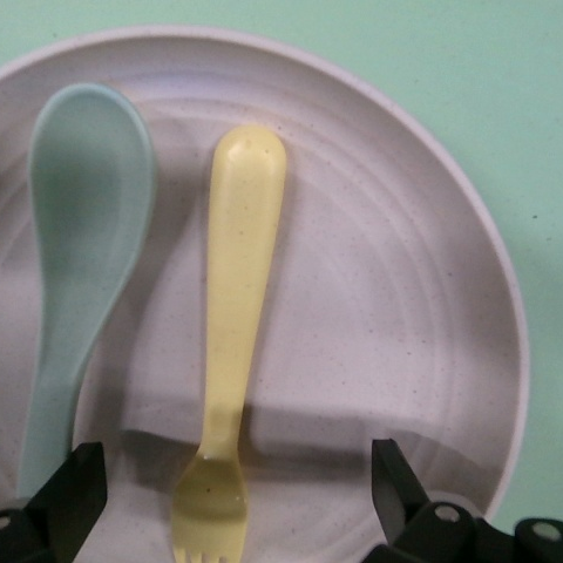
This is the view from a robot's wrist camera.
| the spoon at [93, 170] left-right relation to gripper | left |
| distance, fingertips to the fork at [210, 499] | 2 cm |
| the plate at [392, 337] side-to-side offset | right: 5 cm |
